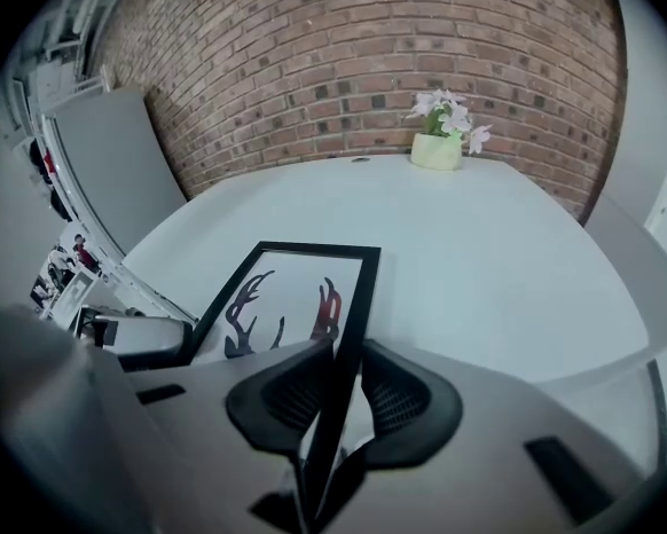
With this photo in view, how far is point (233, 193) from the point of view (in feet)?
1.610

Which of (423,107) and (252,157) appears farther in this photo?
(252,157)

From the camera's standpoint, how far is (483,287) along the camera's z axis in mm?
125

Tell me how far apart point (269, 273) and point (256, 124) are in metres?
0.708

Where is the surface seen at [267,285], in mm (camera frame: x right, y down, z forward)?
(-65, 19, 166)

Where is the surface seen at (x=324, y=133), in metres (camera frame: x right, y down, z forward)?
(-0.038, -0.466, 0.507)

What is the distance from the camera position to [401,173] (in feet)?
1.106

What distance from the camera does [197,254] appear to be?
261 millimetres

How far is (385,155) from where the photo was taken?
0.480 m

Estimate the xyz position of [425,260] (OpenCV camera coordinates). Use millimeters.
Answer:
(94, -6, 161)

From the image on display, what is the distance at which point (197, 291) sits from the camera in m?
0.185

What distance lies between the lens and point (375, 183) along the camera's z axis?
317 millimetres

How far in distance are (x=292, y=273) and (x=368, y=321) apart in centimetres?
8.6

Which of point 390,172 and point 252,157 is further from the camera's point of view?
point 252,157

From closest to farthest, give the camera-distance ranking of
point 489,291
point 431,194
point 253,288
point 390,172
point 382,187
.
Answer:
point 489,291 < point 253,288 < point 431,194 < point 382,187 < point 390,172

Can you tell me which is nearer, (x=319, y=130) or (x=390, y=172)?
(x=390, y=172)

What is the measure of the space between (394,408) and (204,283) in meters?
0.242

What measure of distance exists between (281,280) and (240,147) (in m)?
0.788

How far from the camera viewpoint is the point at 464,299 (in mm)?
123

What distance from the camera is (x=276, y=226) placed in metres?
0.268

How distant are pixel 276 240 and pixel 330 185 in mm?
195

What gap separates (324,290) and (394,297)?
2.41 inches

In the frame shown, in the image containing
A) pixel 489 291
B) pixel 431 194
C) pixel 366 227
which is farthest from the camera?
pixel 431 194
